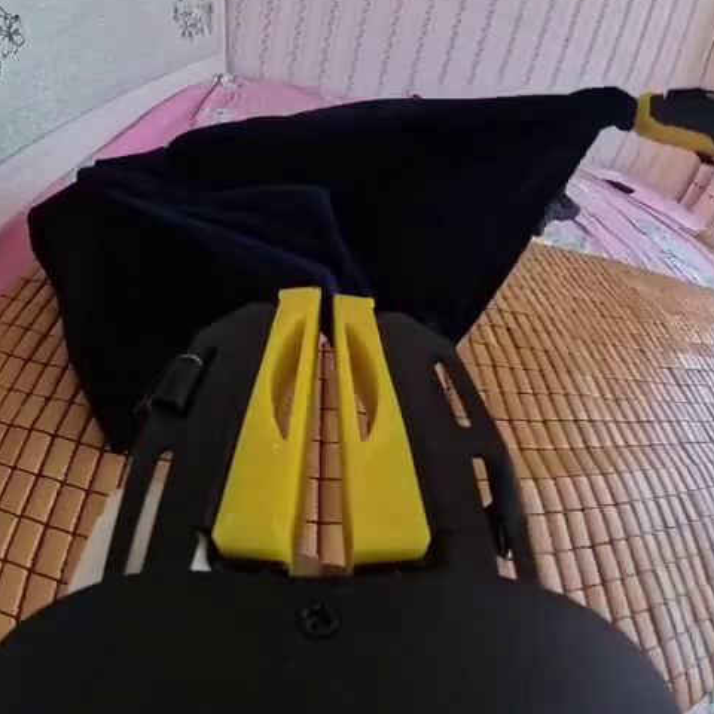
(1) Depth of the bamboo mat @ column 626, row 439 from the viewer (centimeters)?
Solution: 49.1 centimeters
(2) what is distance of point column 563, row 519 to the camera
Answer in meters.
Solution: 0.390 meters
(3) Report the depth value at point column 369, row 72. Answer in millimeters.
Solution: 1495 millimeters
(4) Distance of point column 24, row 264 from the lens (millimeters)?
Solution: 471 millimeters
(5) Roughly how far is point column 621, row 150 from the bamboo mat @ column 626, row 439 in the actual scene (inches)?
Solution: 78.8 inches
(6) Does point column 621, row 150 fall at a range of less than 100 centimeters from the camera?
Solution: nope
